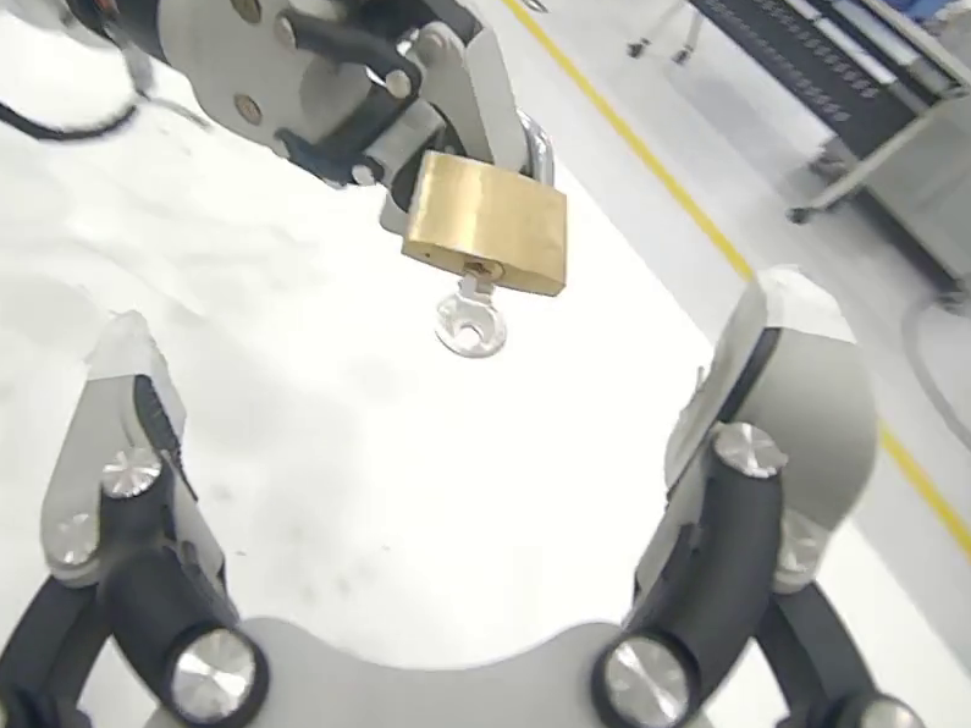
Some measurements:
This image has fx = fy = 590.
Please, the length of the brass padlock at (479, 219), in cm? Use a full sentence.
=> The object referred to as the brass padlock at (479, 219) is roughly 4.2 cm long.
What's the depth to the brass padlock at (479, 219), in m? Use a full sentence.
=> The brass padlock at (479, 219) has a depth from the camera of 0.152 m.
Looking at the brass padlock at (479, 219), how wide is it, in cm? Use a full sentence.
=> Edge to edge, the brass padlock at (479, 219) spans 3.0 cm.
